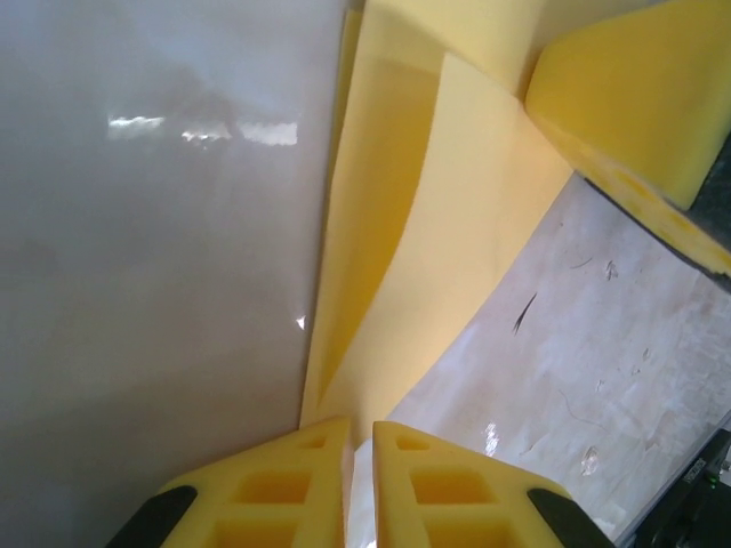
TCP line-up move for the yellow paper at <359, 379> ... Left: 0.0 inches, up: 0.5 inches
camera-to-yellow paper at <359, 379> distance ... 3.6 inches
